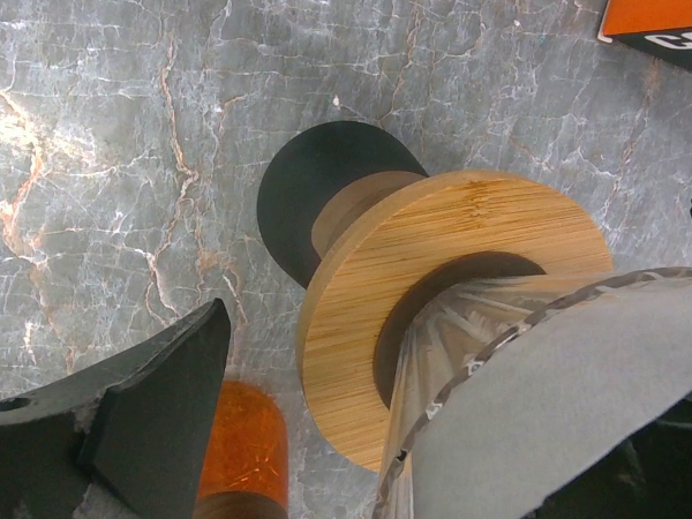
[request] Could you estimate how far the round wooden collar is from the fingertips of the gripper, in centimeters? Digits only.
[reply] 4.7
